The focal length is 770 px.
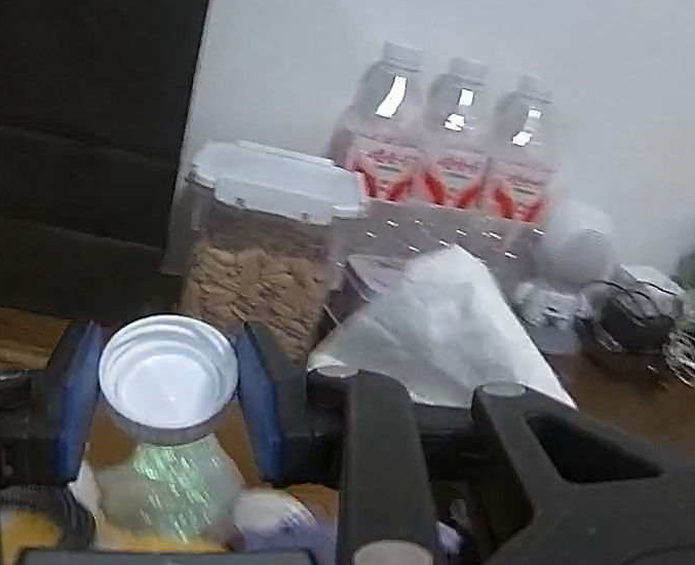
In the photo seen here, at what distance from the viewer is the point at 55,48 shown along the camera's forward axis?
1.477 feet

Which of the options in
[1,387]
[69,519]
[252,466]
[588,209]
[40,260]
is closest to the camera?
[1,387]

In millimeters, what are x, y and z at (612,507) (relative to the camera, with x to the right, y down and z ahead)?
(28, 24, 74)

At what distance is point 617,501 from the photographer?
75mm

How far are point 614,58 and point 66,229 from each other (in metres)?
0.508

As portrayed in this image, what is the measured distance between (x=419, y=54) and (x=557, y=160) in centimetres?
18.8

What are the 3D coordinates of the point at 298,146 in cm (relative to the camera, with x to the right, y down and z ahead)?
(-4.0, -11.3, 63.2)

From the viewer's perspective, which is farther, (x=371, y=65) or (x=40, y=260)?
(x=371, y=65)

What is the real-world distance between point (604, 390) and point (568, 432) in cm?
58.3

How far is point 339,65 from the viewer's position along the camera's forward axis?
61.2 cm

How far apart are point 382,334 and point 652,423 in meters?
0.482

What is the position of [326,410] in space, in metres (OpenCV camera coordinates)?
(-0.003, 0.019, 0.114)

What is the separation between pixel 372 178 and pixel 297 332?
0.142m

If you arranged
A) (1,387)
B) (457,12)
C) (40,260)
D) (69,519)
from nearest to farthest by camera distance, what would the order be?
(1,387), (69,519), (40,260), (457,12)

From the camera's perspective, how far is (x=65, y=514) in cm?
24.7

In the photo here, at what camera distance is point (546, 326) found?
0.704 metres

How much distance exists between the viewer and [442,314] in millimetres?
188

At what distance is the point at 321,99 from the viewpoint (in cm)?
62.0

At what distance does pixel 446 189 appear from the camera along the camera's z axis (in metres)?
0.623

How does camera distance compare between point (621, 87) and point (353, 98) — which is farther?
point (621, 87)

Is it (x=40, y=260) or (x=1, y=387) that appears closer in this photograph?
(x=1, y=387)

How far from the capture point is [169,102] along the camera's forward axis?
476mm

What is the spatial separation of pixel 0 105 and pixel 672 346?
0.641 metres
